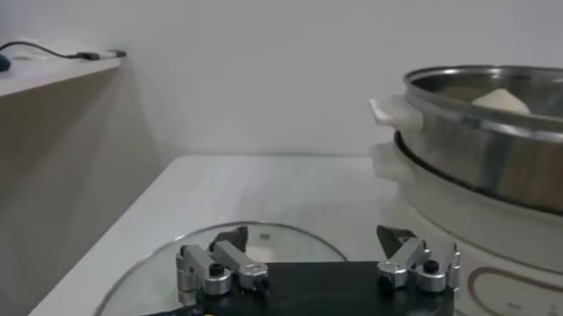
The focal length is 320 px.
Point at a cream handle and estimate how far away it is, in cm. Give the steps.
Position in the image: (395, 113)
Edges: (373, 114), (421, 114)
Span in the image = 421 - 373 = 48 px
True span ≈ 4.6 cm
Depth = focal length · true span / span in the image = 320 · 4.6 / 48 = 30.7 cm
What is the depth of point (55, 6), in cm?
61.3
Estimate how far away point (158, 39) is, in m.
0.63
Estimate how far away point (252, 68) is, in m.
0.64
